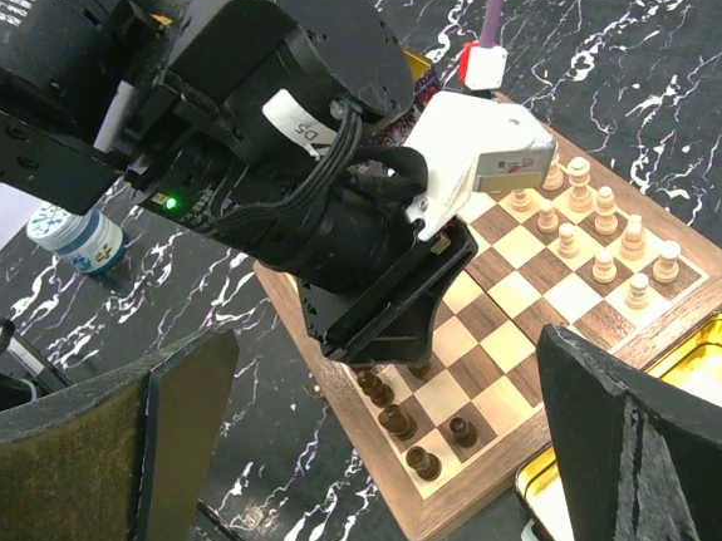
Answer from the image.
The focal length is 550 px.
distant one of the point at (634, 260), the point at (19, 521)	the point at (634, 260)
distance between the point at (350, 432) and the point at (634, 260)	9.3 inches
the point at (190, 368) range from camera	4.8 inches
